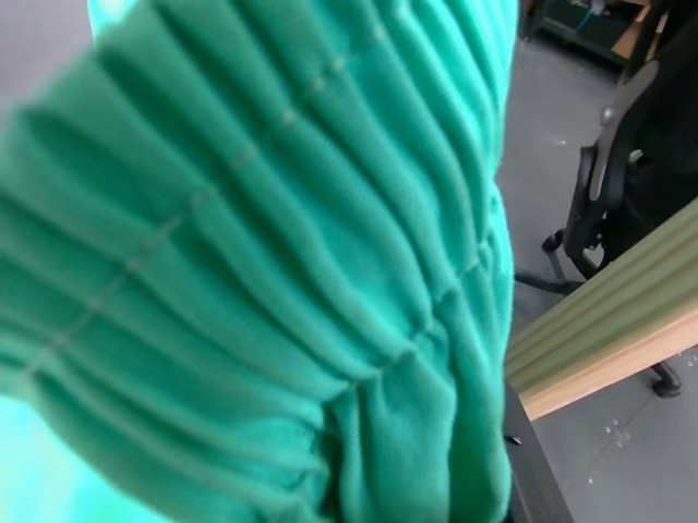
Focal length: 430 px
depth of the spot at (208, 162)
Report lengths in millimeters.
About 94mm

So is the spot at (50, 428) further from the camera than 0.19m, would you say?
No

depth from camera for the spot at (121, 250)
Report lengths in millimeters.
About 97mm

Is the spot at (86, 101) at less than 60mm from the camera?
No

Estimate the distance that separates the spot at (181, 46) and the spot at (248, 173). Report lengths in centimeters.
About 3.0cm

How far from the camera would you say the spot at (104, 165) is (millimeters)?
About 95mm

